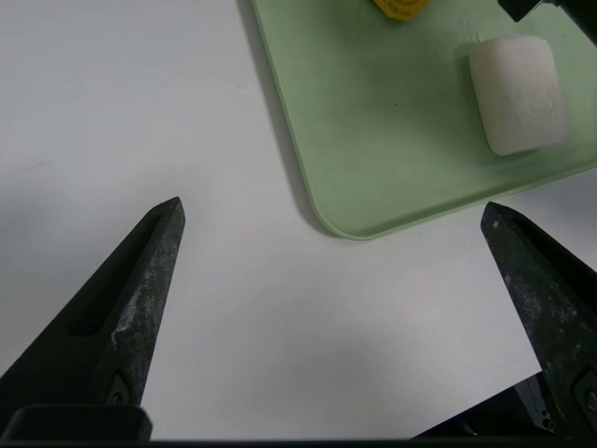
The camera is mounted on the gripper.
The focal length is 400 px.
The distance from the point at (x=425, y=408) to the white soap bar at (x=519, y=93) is 23.5 cm.
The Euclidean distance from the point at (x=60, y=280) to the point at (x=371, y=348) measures 19.4 cm.
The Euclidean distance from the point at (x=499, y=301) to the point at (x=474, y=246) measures 4.6 cm.
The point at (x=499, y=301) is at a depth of 30.3 cm.
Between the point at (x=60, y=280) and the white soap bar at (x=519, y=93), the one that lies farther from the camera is the white soap bar at (x=519, y=93).
